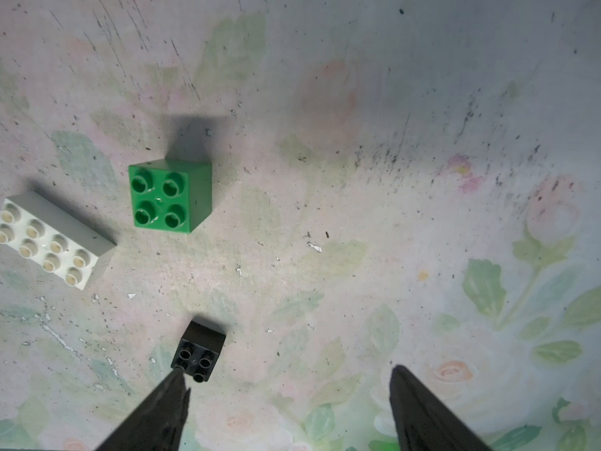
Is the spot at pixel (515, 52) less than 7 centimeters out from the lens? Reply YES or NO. NO
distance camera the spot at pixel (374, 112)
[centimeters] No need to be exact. 16 centimeters
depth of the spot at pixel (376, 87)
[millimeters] 153 millimeters
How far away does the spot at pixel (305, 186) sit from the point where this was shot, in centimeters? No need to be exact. 17 centimeters
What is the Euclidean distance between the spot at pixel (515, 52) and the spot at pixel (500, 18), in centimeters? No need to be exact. 2 centimeters
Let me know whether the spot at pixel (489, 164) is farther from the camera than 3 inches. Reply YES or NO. YES
